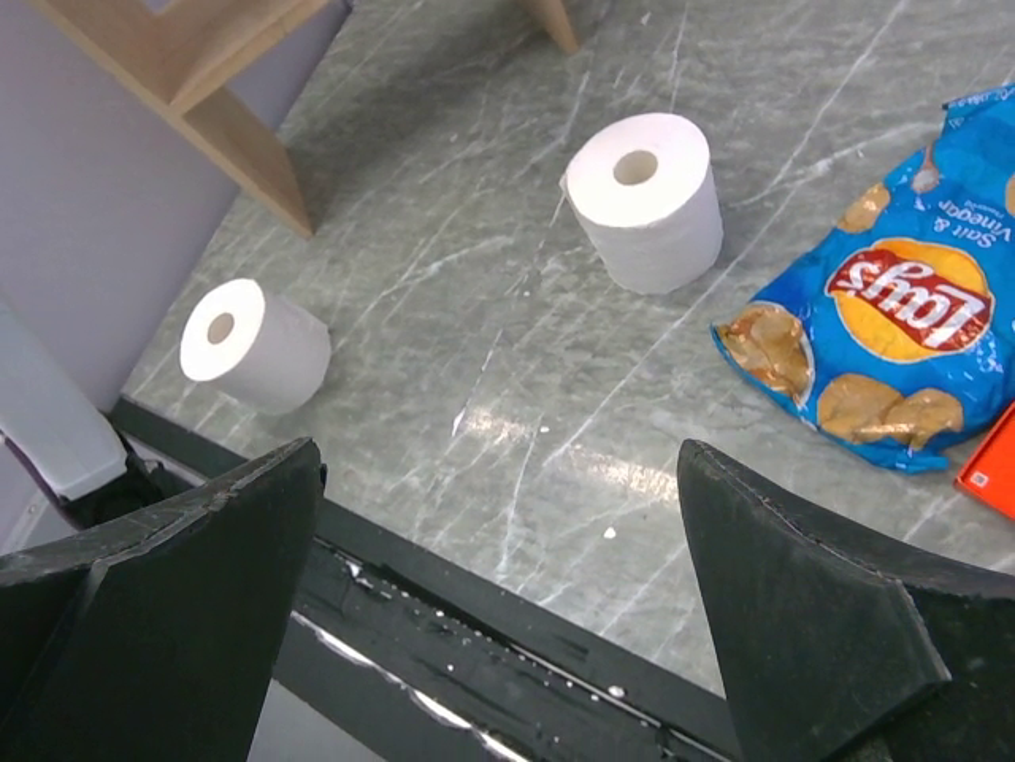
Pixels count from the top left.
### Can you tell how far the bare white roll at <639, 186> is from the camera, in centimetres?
47.7 centimetres

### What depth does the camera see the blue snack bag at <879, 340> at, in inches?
17.3 inches

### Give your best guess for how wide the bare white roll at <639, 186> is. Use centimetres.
10.1 centimetres

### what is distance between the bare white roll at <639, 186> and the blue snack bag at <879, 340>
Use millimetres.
207 millimetres

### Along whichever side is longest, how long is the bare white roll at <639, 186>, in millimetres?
145 millimetres

